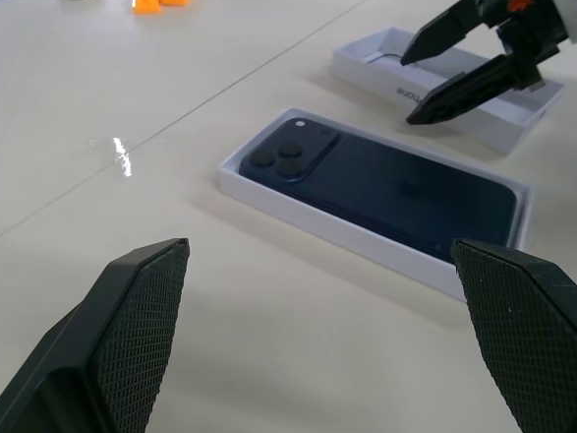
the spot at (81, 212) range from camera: 9 inches.
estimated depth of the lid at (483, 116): 11 inches.
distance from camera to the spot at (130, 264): 3 inches.
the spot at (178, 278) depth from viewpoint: 4 inches.
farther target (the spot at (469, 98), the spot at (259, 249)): The spot at (469, 98).
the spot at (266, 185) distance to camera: 9 inches.
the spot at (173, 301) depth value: 4 inches.
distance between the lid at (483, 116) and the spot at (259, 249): 8 inches.
